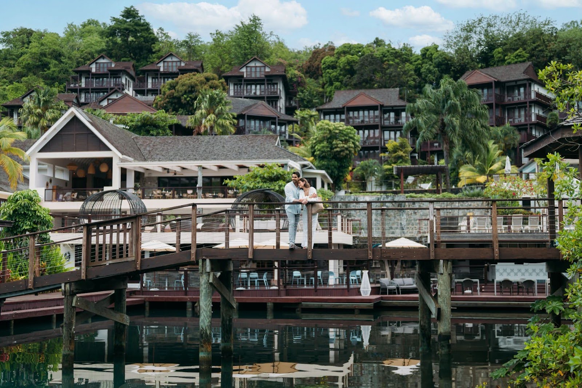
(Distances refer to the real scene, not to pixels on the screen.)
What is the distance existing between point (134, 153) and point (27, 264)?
70.2 ft

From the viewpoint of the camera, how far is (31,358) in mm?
19047

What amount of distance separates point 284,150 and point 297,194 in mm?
27708

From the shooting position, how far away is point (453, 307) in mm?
28766

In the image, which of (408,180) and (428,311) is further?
(408,180)

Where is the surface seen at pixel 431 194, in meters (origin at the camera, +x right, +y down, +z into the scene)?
(10.65, 0.04, 51.62)

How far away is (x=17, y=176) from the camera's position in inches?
1314

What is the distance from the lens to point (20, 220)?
28.7 meters

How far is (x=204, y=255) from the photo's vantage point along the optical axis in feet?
54.4

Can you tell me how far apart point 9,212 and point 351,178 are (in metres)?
39.7

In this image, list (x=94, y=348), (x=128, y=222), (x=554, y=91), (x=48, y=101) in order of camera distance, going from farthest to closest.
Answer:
1. (x=48, y=101)
2. (x=94, y=348)
3. (x=128, y=222)
4. (x=554, y=91)

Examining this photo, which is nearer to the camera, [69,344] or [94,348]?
[69,344]

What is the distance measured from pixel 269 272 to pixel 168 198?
37.0 feet

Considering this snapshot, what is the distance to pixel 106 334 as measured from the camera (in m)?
24.4

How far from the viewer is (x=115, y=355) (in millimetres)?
19000

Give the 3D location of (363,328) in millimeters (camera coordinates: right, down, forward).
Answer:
(2646, 4889, 24719)

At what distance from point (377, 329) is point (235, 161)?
803 inches

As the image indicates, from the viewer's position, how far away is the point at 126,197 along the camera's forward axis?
29391 millimetres

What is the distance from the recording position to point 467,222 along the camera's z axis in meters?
31.4

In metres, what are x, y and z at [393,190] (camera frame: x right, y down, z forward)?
(8.20, -0.25, 54.34)

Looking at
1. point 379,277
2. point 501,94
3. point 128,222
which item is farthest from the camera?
point 501,94

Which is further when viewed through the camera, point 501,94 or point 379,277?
point 501,94

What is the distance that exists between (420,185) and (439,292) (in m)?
44.3
